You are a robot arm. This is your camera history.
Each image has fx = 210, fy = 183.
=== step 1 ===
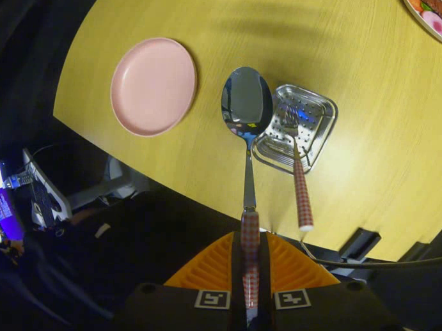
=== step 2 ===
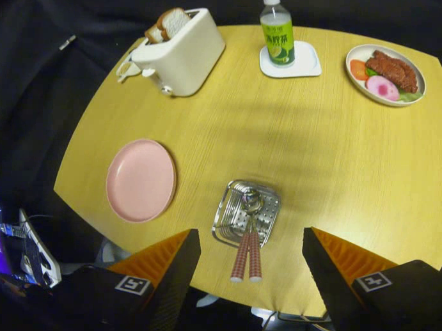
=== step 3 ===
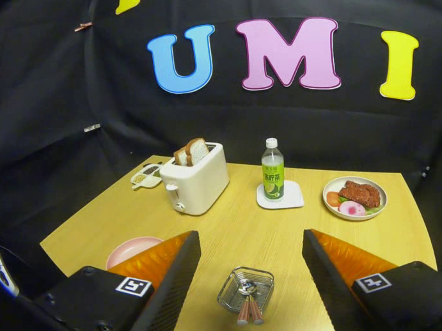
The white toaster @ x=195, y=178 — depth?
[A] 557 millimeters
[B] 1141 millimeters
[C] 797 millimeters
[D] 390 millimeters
[A]
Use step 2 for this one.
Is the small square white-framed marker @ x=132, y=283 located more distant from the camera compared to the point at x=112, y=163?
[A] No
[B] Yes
[A]
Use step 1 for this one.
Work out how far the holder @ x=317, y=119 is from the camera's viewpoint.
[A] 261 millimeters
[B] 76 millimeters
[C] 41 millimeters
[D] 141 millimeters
[A]
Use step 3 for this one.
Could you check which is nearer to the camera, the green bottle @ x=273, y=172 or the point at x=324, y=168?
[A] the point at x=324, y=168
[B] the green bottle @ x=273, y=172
[B]
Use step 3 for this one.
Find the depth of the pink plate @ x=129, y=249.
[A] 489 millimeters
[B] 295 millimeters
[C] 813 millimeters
[A]
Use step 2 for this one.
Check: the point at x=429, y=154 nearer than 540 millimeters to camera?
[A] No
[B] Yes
[B]
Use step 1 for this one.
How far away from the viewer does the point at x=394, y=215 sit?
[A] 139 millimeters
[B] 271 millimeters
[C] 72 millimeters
[B]
